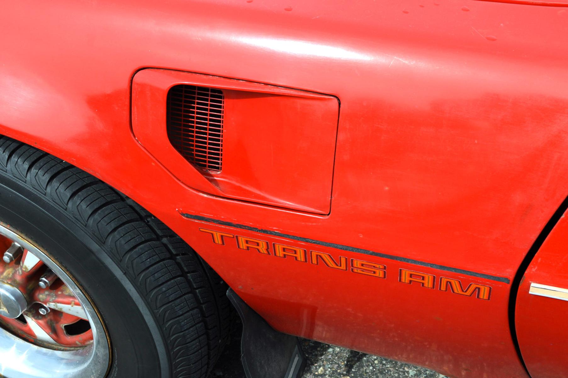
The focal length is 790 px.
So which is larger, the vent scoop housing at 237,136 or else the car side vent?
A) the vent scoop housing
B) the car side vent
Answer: A
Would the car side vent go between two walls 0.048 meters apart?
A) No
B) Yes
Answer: A
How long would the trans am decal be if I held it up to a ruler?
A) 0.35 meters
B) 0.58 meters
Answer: B
